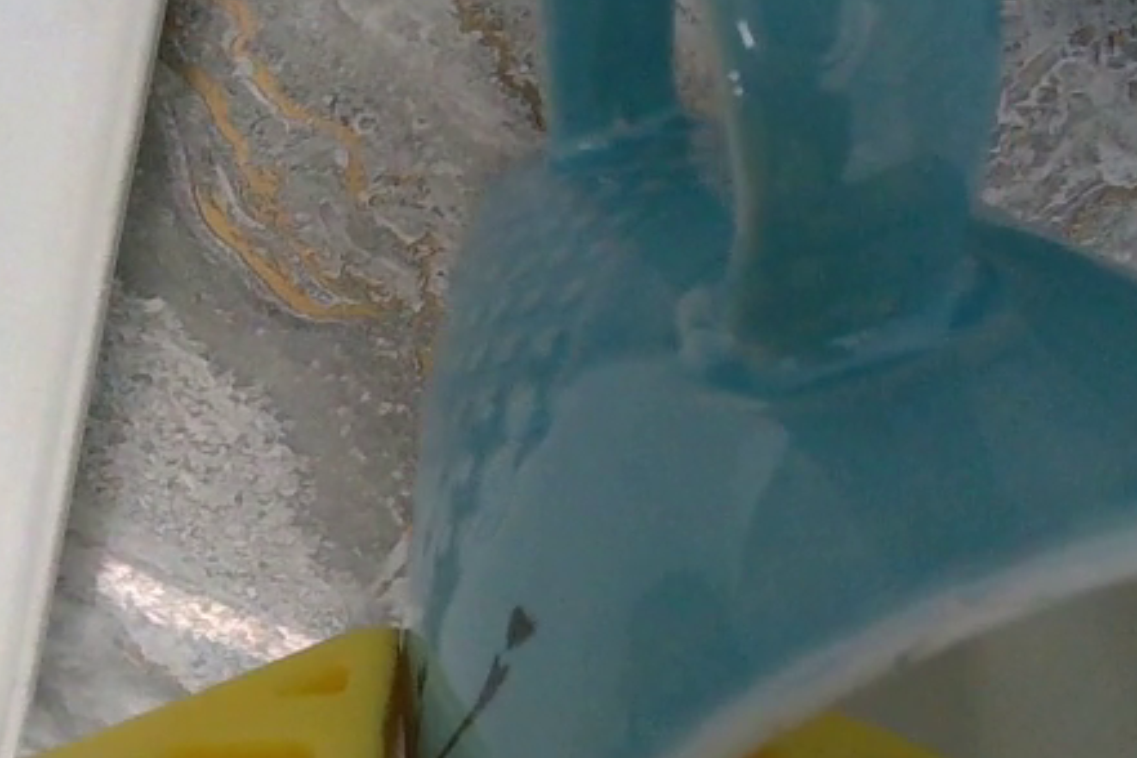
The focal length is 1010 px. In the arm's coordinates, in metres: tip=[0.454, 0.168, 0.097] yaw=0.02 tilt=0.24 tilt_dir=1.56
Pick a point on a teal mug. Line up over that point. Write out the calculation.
Teal mug: at (790, 444)
Where the gripper would land: (468, 671)
Error right in the picture ~ 0.018 m
Error up in the picture ~ 0.033 m
Picture right, in the arm's axes = (cos(yaw), sin(yaw)) = (cos(0.02), sin(0.02)) = (1.000, 0.020)
Picture up, in the arm's axes = (-sin(yaw), cos(yaw)) = (-0.020, 1.000)
Move = error right * picture right + error up * picture up = 0.018 * (1.000, 0.020) + 0.033 * (-0.020, 1.000) = (0.017, 0.033) m
Target = tip + move = (0.454, 0.168) + (0.017, 0.033) = (0.471, 0.201) m
Length of the move = sqrt(0.017**2 + 0.033**2) = 0.037 m
Already lined up (within 0.02 m)? 0.037 >= 0.02, so no
